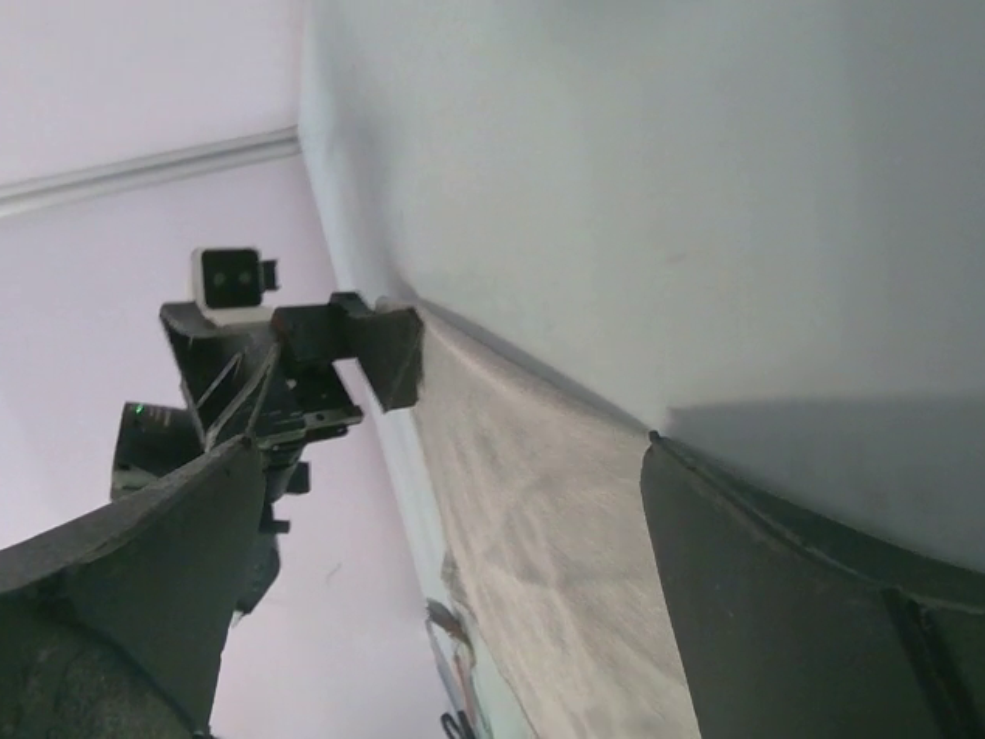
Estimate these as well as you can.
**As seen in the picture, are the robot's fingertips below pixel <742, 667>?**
No

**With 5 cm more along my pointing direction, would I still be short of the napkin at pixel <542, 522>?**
No

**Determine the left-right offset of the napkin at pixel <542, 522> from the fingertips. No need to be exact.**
3 cm right

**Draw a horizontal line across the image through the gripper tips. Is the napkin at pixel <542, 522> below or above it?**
Below

